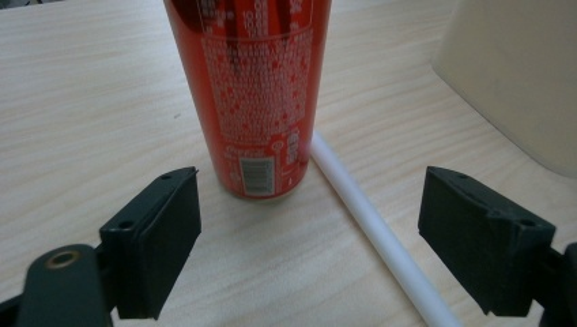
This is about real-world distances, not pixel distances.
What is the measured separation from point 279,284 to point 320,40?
11.0 centimetres

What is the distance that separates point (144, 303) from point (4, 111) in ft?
0.732

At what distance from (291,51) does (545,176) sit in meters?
0.187

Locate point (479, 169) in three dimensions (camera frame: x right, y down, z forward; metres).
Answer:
(0.121, 0.004, 0.186)

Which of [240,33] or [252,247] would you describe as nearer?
[240,33]

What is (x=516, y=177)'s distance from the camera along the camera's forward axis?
183 mm

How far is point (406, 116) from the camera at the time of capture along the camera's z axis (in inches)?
8.28

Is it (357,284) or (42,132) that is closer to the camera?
(357,284)

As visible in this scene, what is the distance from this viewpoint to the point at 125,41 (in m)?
0.254

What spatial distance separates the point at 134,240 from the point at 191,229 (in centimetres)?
2.8

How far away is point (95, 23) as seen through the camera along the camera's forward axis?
0.269 metres

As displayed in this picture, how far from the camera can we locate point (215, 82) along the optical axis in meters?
0.103

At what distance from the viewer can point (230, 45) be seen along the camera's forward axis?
9.1cm

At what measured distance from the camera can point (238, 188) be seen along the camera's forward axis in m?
0.156

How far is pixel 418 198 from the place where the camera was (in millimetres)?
172

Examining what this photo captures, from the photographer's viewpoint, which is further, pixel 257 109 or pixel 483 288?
pixel 257 109

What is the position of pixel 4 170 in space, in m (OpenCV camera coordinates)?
(-0.169, 0.004, 0.174)
